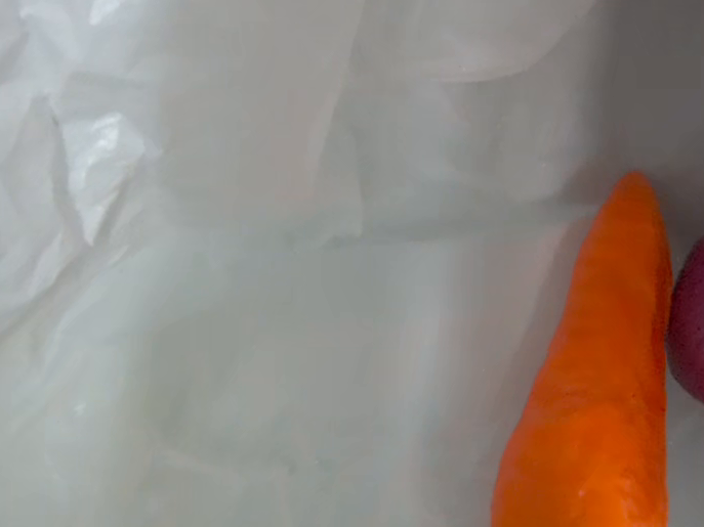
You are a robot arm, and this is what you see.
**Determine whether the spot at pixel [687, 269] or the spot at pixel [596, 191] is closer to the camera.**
The spot at pixel [687, 269].

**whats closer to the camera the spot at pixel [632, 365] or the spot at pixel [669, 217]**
The spot at pixel [632, 365].

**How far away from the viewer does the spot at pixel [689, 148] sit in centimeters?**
About 23.4 centimeters.

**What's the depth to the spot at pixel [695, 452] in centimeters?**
About 23.9 centimeters.

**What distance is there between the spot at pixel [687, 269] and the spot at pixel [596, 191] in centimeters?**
About 5.5 centimeters.

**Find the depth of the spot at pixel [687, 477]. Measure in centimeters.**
About 24.1 centimeters.

